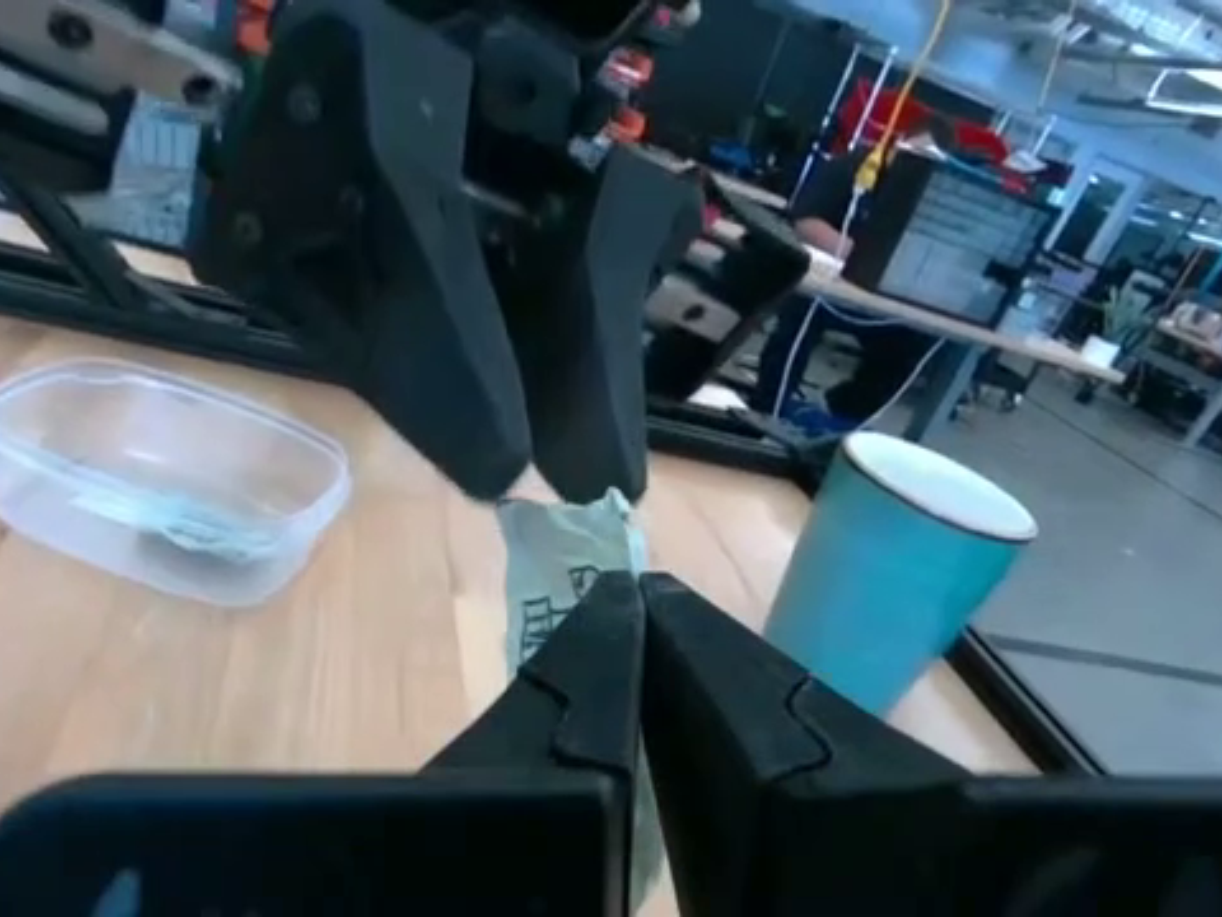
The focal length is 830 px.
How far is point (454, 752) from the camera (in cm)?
6.2
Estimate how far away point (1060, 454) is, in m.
4.490
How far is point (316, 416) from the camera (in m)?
0.504
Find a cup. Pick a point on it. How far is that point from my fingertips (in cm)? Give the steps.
Where the fingertips would meet: at (631, 603), depth ≈ 10.9 cm
Cup: at (917, 533), depth ≈ 35.9 cm
Ahead = object depth − fingertip depth = 35.9 − 10.9 = 25.0 cm
Right of the fingertips ≈ 14.9 cm
Down from the fingertips ≈ 1.2 cm
Distance = √(ahead² + right² + down²) = √(25.0² + 14.9² + 1.2²) = 29.1 cm
